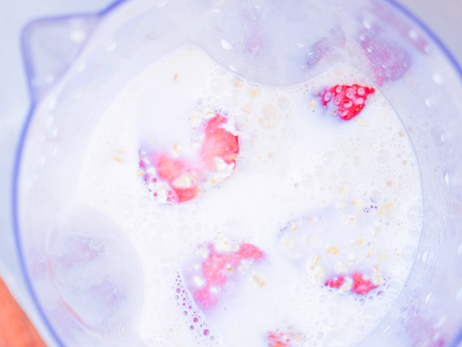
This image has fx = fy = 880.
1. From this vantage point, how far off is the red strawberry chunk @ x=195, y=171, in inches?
That's 11.2 inches.
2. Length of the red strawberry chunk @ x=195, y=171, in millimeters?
Around 33 millimeters long.
